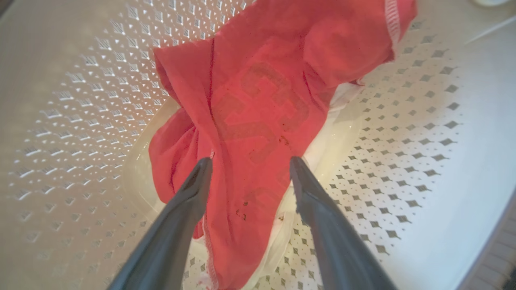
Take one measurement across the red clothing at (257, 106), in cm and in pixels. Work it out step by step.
Real span ≈ 14.5 cm
Edges: (166, 47), (311, 141)
Span in pixels = sqrt((311 - 166)^2 + (141 - 47)^2) = 173 px
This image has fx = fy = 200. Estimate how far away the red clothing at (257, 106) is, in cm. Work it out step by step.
Distance from the camera = focal length * real span / span in pixels = 200 * 14.5 / 173 = 16.8 cm
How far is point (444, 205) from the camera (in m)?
0.115
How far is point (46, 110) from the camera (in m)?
0.106
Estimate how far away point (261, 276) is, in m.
0.186
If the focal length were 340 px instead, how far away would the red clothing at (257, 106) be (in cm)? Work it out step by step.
Distance from the camera = focal length * real span / span in pixels = 340 * 14.5 / 173 = 28.5 cm
